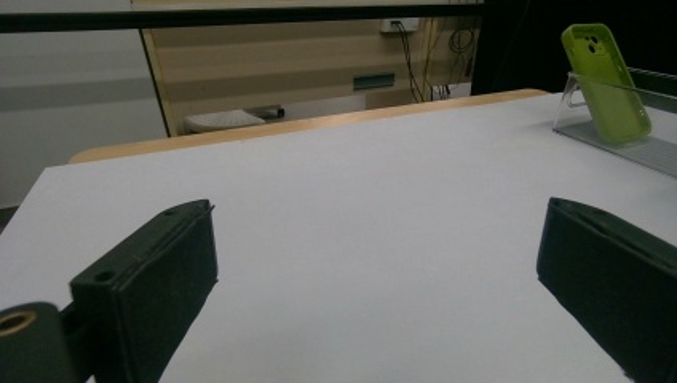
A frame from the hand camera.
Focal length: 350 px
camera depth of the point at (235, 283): 9 inches
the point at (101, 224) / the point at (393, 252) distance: 9 inches
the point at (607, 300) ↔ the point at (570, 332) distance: 6 inches
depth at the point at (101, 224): 11 inches
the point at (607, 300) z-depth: 3 inches
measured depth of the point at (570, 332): 8 inches
